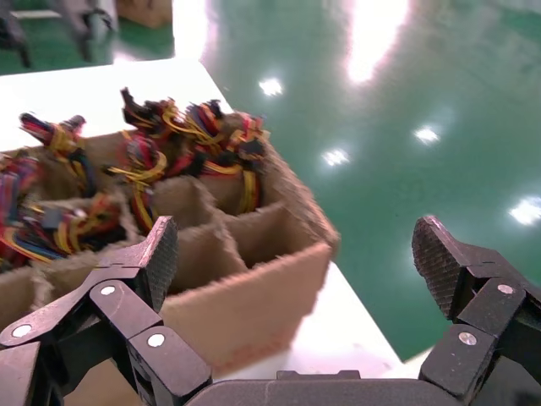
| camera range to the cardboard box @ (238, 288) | 34.9 cm. |
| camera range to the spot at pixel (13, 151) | 41.7 cm. |
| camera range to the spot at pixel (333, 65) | 264.1 cm. |
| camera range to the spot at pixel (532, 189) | 198.0 cm. |
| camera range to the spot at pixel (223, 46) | 265.2 cm. |
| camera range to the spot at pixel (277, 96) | 230.1 cm. |
